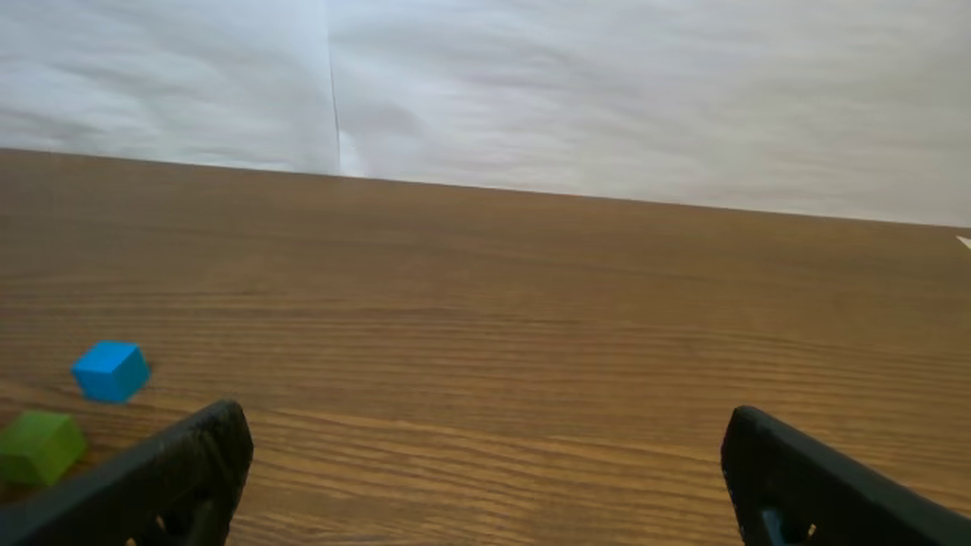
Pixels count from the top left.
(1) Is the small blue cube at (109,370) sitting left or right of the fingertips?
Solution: Hmm, left.
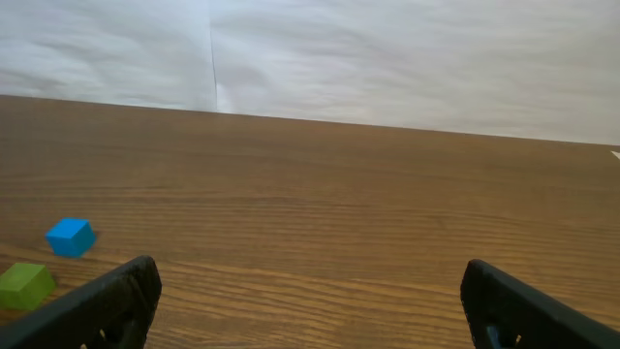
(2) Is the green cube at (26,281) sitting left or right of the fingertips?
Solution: Hmm, left.
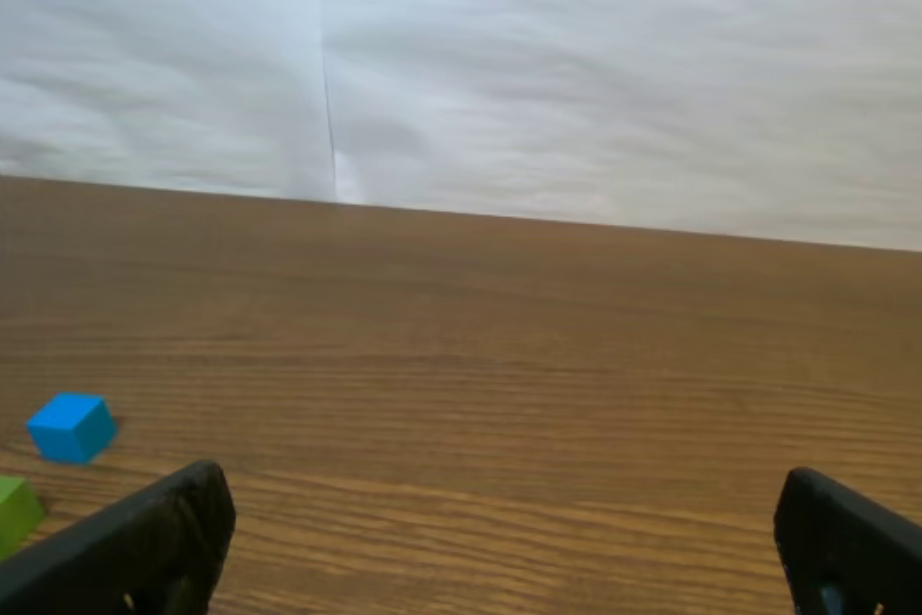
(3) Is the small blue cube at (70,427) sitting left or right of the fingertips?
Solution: Hmm, left.
